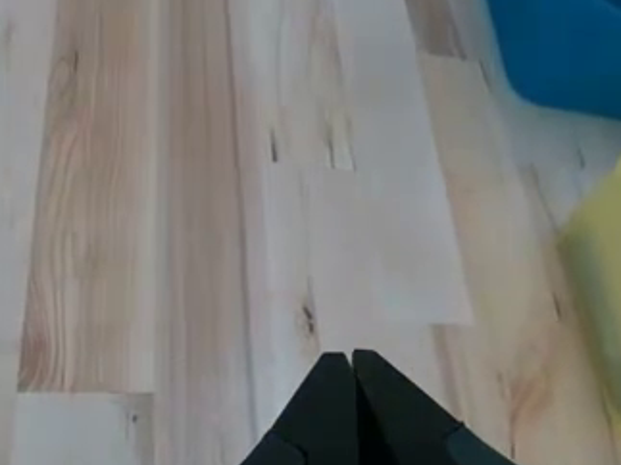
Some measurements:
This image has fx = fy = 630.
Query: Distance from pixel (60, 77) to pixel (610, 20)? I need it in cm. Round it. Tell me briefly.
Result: It's about 24 cm.
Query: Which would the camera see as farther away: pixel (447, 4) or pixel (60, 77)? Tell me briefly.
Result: Pixel (447, 4) is further away.
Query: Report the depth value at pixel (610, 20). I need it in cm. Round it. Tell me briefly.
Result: Its depth is about 29 cm.
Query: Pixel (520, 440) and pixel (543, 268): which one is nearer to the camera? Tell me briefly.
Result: It looks like pixel (520, 440) is nearer.
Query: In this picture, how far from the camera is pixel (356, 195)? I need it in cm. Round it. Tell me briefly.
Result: Around 28 cm.
